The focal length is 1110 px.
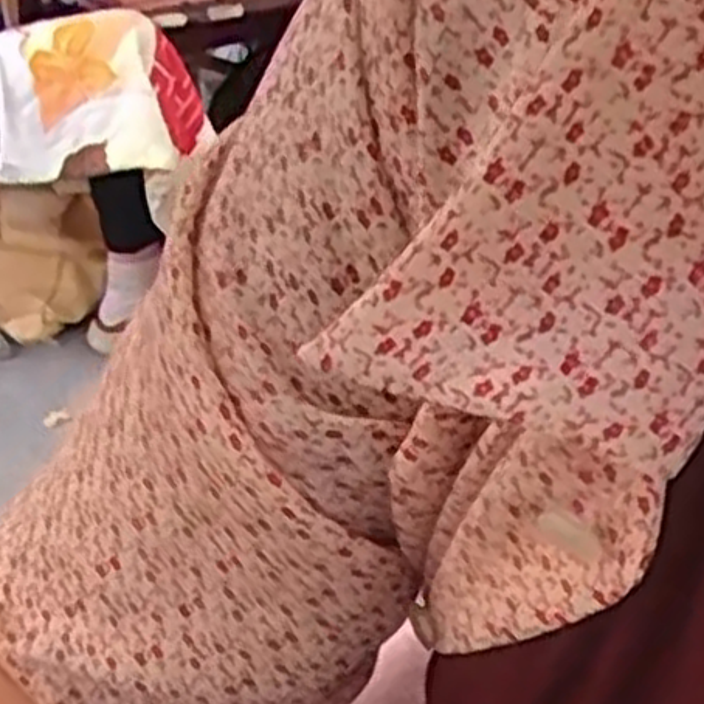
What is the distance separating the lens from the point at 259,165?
0.807ft

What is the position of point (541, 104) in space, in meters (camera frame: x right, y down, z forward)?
(0.029, -0.039, 0.180)

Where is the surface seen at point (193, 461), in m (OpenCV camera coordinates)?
(-0.036, 0.025, 0.251)

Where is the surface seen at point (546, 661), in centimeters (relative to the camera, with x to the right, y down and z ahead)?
(4.0, 6.3, 22.6)

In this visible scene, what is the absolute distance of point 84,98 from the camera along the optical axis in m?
1.426

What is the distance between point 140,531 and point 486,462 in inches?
3.68

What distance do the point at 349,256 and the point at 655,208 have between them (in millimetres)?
72

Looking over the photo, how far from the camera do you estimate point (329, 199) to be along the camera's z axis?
0.231m

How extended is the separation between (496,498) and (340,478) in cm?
4.2

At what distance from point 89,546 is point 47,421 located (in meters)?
1.267

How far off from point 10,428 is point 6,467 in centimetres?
8.2

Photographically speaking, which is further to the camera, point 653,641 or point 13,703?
point 13,703

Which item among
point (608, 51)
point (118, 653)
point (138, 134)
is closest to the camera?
point (608, 51)

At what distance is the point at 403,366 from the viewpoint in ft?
0.615

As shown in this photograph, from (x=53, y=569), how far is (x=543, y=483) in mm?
138

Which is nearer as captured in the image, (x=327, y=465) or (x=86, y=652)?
(x=327, y=465)

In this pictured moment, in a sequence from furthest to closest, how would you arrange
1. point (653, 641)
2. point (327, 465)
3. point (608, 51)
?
point (327, 465)
point (653, 641)
point (608, 51)

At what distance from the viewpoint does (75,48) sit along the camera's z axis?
143.9 cm

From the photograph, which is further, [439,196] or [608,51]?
[439,196]

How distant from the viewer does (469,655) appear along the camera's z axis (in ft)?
0.817

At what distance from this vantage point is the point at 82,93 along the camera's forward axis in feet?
4.648

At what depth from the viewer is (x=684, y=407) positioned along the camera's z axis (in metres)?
0.185

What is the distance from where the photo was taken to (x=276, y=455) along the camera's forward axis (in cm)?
24.5
